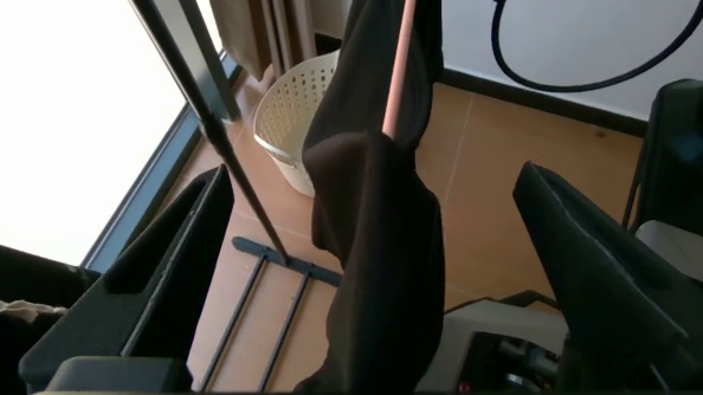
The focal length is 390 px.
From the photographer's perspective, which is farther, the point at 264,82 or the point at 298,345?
the point at 264,82

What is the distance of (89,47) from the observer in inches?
42.48

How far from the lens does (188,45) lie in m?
1.177

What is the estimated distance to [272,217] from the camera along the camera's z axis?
1345mm

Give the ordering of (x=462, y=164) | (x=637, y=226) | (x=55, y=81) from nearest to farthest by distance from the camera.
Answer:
1. (x=637, y=226)
2. (x=55, y=81)
3. (x=462, y=164)

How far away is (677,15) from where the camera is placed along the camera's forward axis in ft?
3.412

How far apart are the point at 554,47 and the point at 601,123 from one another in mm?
393

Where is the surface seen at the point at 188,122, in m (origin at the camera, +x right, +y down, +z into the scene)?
(-0.622, -0.288, 1.454)

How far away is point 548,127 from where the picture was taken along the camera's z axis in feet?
4.792

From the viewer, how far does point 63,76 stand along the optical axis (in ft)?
3.422

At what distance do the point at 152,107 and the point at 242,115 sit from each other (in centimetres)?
32.5

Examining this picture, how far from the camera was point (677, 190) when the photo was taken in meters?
0.416

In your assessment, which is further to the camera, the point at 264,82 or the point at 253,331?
the point at 264,82

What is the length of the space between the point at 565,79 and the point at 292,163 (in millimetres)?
1002

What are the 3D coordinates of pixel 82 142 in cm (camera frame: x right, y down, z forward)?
(-82.6, -16.9, 115.9)

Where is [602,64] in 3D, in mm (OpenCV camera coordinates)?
(813, -432, 1233)

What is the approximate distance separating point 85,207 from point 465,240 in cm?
125.5

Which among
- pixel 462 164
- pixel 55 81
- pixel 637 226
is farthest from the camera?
pixel 462 164

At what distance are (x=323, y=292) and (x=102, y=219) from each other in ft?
2.602

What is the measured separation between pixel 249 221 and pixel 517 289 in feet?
2.989

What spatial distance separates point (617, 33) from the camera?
1.134 meters

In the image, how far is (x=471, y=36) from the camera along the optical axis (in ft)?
4.344
